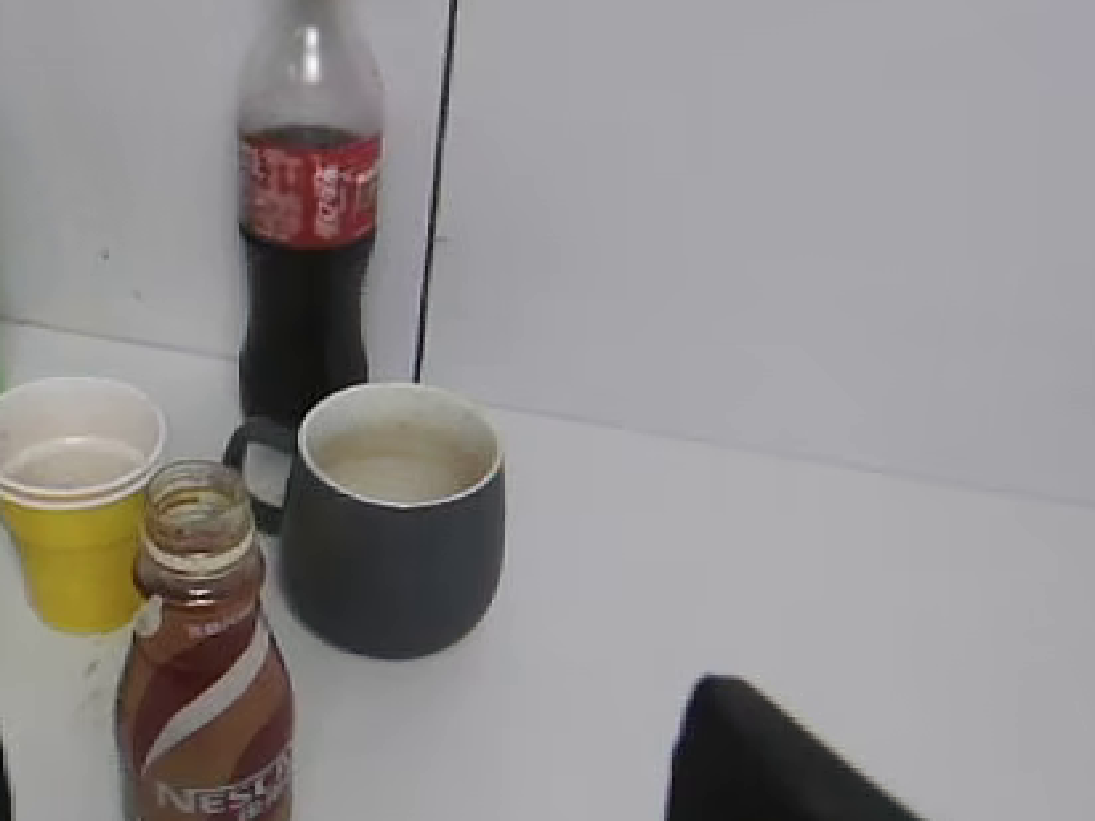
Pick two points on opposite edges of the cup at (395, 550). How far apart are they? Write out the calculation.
Physical span ≈ 10.7 cm
Opposite edges: (344, 392), (429, 653)
Apparent span = √((429 − 344)² + (653 − 392)²) = 274 px
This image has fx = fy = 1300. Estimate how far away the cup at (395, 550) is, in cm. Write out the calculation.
Depth = focal length × physical span / apparent span = 1300 × 10.7 / 274 = 50.8 cm
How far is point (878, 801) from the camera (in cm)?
9.6
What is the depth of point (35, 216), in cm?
63.6
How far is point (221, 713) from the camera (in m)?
0.38
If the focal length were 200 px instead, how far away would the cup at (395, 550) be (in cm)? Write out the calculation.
Depth = focal length × physical span / apparent span = 200 × 10.7 / 274 = 7.8 cm
